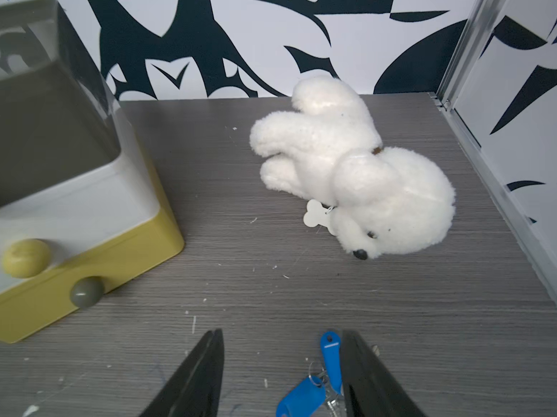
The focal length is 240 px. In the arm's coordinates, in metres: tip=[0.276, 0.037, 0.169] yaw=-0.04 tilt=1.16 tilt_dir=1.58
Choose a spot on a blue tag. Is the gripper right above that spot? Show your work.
Blue tag: pixel (330, 341)
Going straight down, the gripper lands at: (304, 385)
Error right in the picture ≈ 0.026 m
Error up in the picture ≈ 0.033 m
Picture right, in the arm's axes = (cos(yaw), sin(yaw)) = (cos(-0.04), sin(-0.04)) = (0.999, -0.040)
Picture up, in the arm's axes = (-sin(yaw), cos(yaw)) = (0.040, 0.999)
Move = error right · picture right + error up · picture up = 0.026 · (0.999, -0.040) + 0.033 · (0.040, 0.999) = (0.027, 0.032) m
New position = tip + move = (0.276, 0.037) + (0.027, 0.032) = (0.303, 0.069) m
Distance to move = √(0.027² + 0.032²) = 0.042 m
Lined up (within 0.02 m)? 0.042 ≥ 0.02, so no
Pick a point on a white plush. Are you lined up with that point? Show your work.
White plush: pixel (390, 192)
Going straight down, the gripper lands at: (304, 385)
Error right in the picture ≈ 0.083 m
Error up in the picture ≈ 0.122 m
Picture right, in the arm's axes = (cos(yaw), sin(yaw)) = (cos(-0.04), sin(-0.04)) = (0.999, -0.040)
Picture up, in the arm's axes = (-sin(yaw), cos(yaw)) = (0.040, 0.999)
Move = error right · picture right + error up · picture up = 0.083 · (0.999, -0.040) + 0.122 · (0.040, 0.999) = (0.088, 0.119) m
New position = tip + move = (0.276, 0.037) + (0.088, 0.119) = (0.364, 0.156) m
Distance to move = √(0.088² + 0.119²) = 0.148 m
Lined up (within 0.02 m)? 0.148 ≥ 0.02, so no
